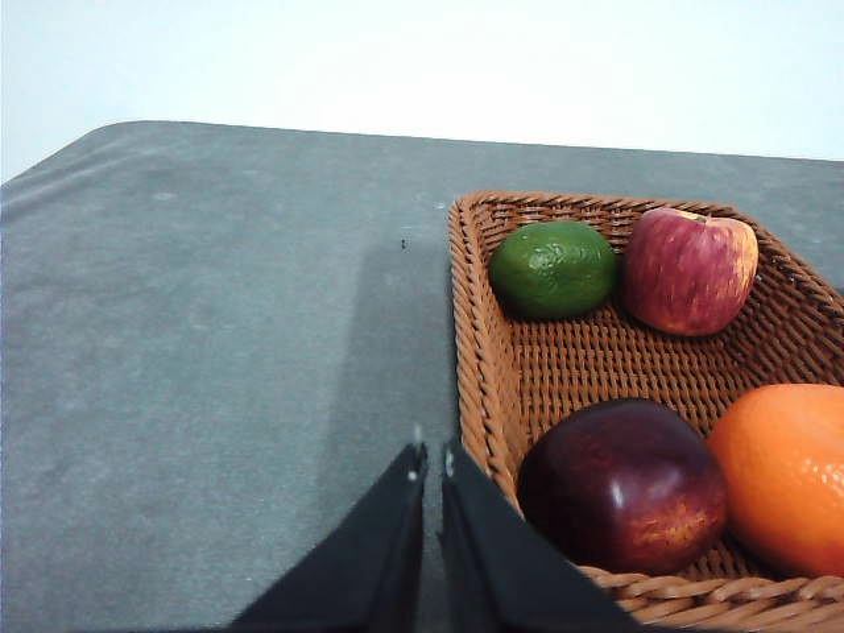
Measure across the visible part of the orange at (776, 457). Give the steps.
True size ~ 6.6 cm
Edges: (776, 385), (776, 562)
Apparent size = 562 - 385 = 177 px
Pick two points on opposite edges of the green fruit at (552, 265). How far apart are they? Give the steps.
True size ~ 5.7 cm
Edges: (552, 222), (552, 319)
Apparent size = 319 - 222 = 97 px
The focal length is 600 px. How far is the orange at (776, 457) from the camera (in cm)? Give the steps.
Depth = focal length * true size / apparent size = 600 * 6.6 / 177 = 22.4 cm
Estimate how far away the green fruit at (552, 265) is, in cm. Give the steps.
Depth = focal length * true size / apparent size = 600 * 5.7 / 97 = 35.3 cm
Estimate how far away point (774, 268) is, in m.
0.346
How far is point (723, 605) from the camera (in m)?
0.164
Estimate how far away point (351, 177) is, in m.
0.592
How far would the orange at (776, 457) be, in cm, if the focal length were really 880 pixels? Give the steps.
Depth = focal length * true size / apparent size = 880 * 6.6 / 177 = 32.8 cm
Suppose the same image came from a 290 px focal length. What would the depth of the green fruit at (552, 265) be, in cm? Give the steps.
Depth = focal length * true size / apparent size = 290 * 5.7 / 97 = 17.0 cm
